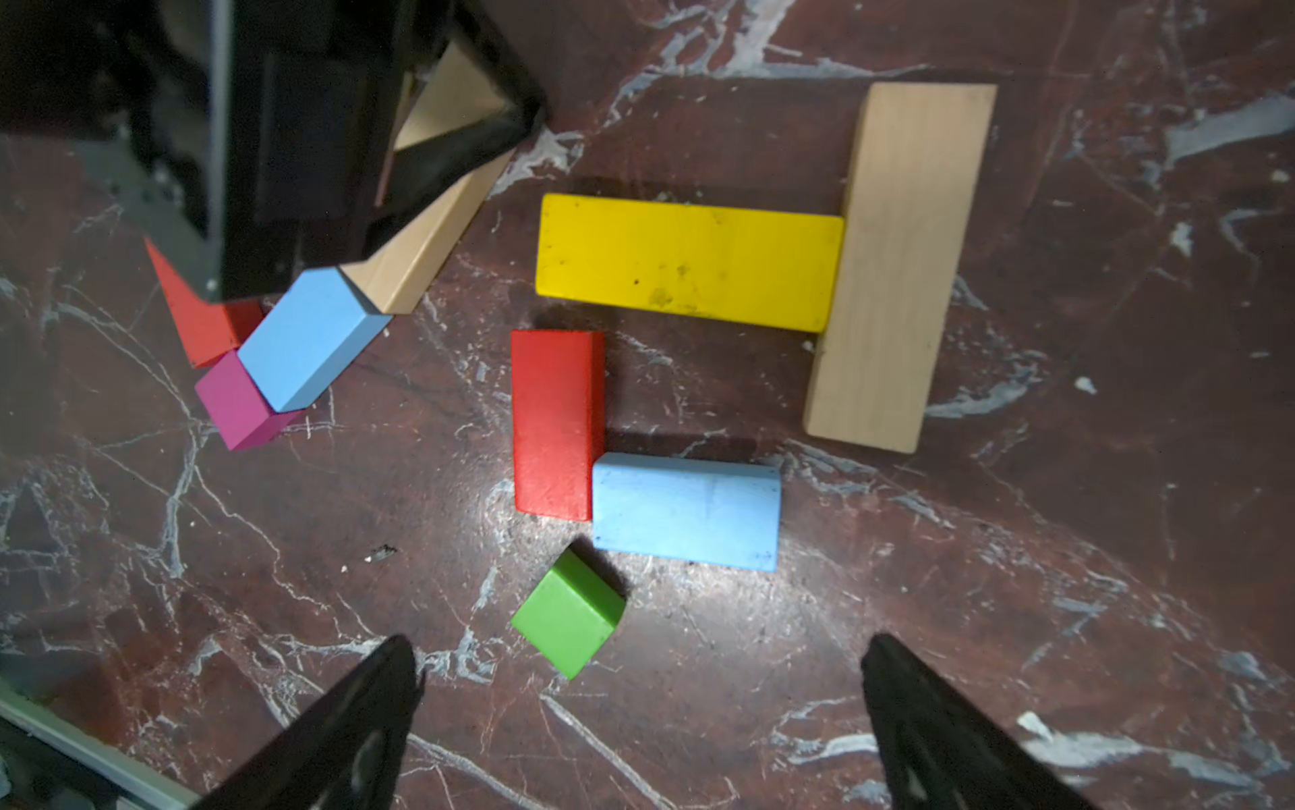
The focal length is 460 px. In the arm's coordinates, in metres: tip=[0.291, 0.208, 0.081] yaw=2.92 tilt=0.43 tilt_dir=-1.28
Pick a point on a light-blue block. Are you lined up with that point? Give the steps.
Light-blue block: at (690, 510)
Going straight down, the gripper lands at: (677, 548)
Gap right in the image: about 0.004 m
Gap up in the image: about 0.012 m
Image right, in the arm's axes = (cos(yaw), sin(yaw)) = (cos(2.92), sin(2.92)) = (-0.976, 0.220)
Image up, in the arm's axes = (-sin(yaw), cos(yaw)) = (-0.220, -0.976)
Move = gap right * image right + gap up * image up = 0.004 * (-0.976, 0.220) + 0.012 * (-0.220, -0.976) = (-0.007, -0.011) m
Target = tip + move = (0.291, 0.208) + (-0.007, -0.011) = (0.284, 0.197) m
Distance to move = sqrt((-0.007)^2 + (-0.011)^2) = 0.013 m
Lined up (within 0.02 m)? 0.013 < 0.02, so yes
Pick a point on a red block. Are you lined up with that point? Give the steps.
Red block: at (560, 431)
Going straight down, the gripper lands at: (677, 548)
Gap right in the image: about -0.040 m
Gap up in the image: about 0.034 m
Image right, in the arm's axes = (cos(yaw), sin(yaw)) = (cos(2.92), sin(2.92)) = (-0.976, 0.220)
Image up, in the arm's axes = (-sin(yaw), cos(yaw)) = (-0.220, -0.976)
Move = gap right * image right + gap up * image up = -0.040 * (-0.976, 0.220) + 0.034 * (-0.220, -0.976) = (0.032, -0.042) m
Target = tip + move = (0.291, 0.208) + (0.032, -0.042) = (0.323, 0.166) m
Distance to move = sqrt(0.032^2 + (-0.042)^2) = 0.053 m
Lined up (within 0.02 m)? 0.053 >= 0.02, so no
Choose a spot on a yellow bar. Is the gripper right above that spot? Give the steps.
Yellow bar: at (739, 265)
Going straight down, the gripper lands at: (677, 548)
Gap right in the image: about 0.018 m
Gap up in the image: about 0.083 m
Image right, in the arm's axes = (cos(yaw), sin(yaw)) = (cos(2.92), sin(2.92)) = (-0.976, 0.220)
Image up, in the arm's axes = (-sin(yaw), cos(yaw)) = (-0.220, -0.976)
Move = gap right * image right + gap up * image up = 0.018 * (-0.976, 0.220) + 0.083 * (-0.220, -0.976) = (-0.036, -0.077) m
Target = tip + move = (0.291, 0.208) + (-0.036, -0.077) = (0.255, 0.131) m
Distance to move = sqrt((-0.036)^2 + (-0.077)^2) = 0.085 m
Lined up (within 0.02 m)? 0.085 >= 0.02, so no
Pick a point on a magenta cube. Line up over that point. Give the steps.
Magenta cube: at (245, 417)
Going straight down, the gripper lands at: (677, 548)
Gap right in the image: about -0.179 m
Gap up in the image: about 0.034 m
Image right, in the arm's axes = (cos(yaw), sin(yaw)) = (cos(2.92), sin(2.92)) = (-0.976, 0.220)
Image up, in the arm's axes = (-sin(yaw), cos(yaw)) = (-0.220, -0.976)
Move = gap right * image right + gap up * image up = -0.179 * (-0.976, 0.220) + 0.034 * (-0.220, -0.976) = (0.167, -0.073) m
Target = tip + move = (0.291, 0.208) + (0.167, -0.073) = (0.458, 0.135) m
Distance to move = sqrt(0.167^2 + (-0.073)^2) = 0.182 m
Lined up already (within 0.02 m)? 0.182 >= 0.02, so no
